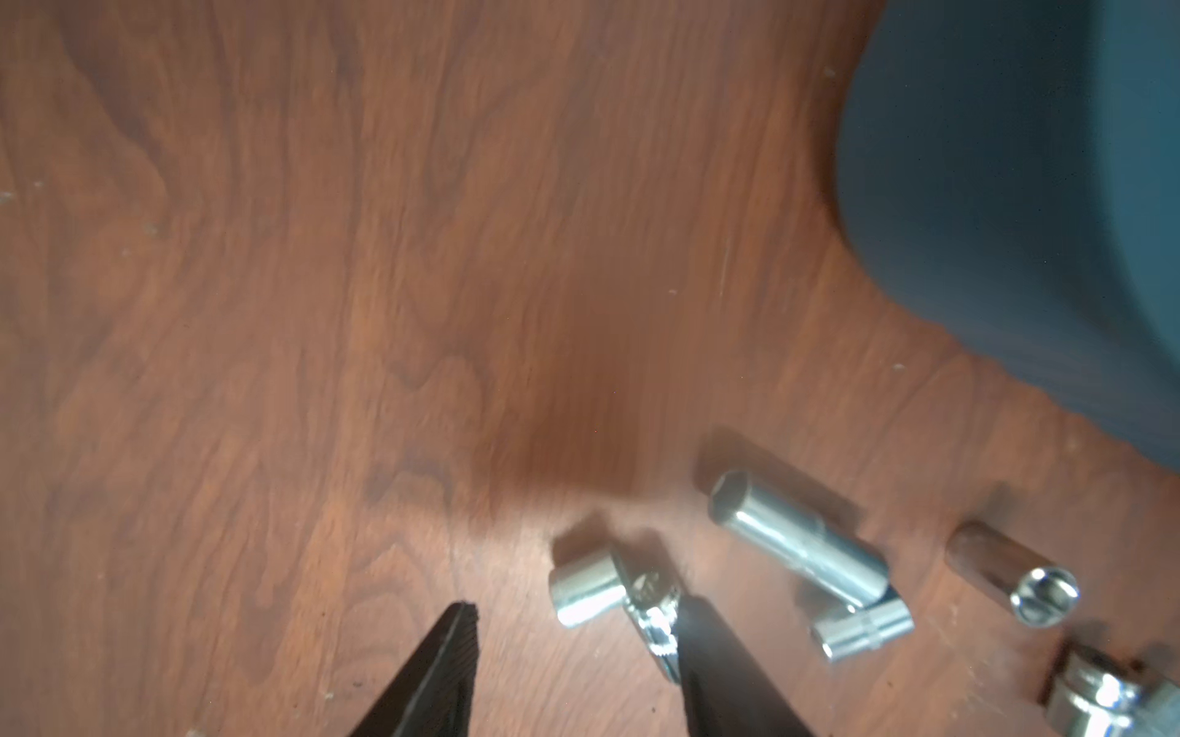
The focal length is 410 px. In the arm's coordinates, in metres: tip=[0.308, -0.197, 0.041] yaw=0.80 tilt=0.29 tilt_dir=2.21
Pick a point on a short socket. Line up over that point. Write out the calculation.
Short socket: at (585, 591)
Going straight down, the gripper lands at: (579, 550)
Error right in the picture ≈ 0.001 m
Error up in the picture ≈ -0.007 m
Picture right, in the arm's axes = (cos(yaw), sin(yaw)) = (cos(0.80), sin(0.80)) = (0.697, 0.717)
Picture up, in the arm's axes = (-sin(yaw), cos(yaw)) = (-0.717, 0.697)
Move = error right * picture right + error up * picture up = 0.001 * (0.697, 0.717) + (-0.007) * (-0.717, 0.697) = (0.006, -0.004) m
Goal = tip + move = (0.308, -0.197) + (0.006, -0.004) = (0.314, -0.201) m
Distance to move = sqrt(0.006^2 + (-0.004)^2) = 0.007 m
Already lined up (within 0.02 m)? 0.007 < 0.02, so yes
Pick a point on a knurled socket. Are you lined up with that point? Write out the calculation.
Knurled socket: at (652, 613)
Going straight down, the gripper lands at: (579, 550)
Error right in the picture ≈ 0.020 m
Error up in the picture ≈ -0.014 m
Picture right, in the arm's axes = (cos(yaw), sin(yaw)) = (cos(0.80), sin(0.80)) = (0.697, 0.717)
Picture up, in the arm's axes = (-sin(yaw), cos(yaw)) = (-0.717, 0.697)
Move = error right * picture right + error up * picture up = 0.020 * (0.697, 0.717) + (-0.014) * (-0.717, 0.697) = (0.024, 0.005) m
Goal = tip + move = (0.308, -0.197) + (0.024, 0.005) = (0.332, -0.192) m
Distance to move = sqrt(0.024^2 + 0.005^2) = 0.025 m
Lined up (within 0.02 m)? 0.025 >= 0.02, so no
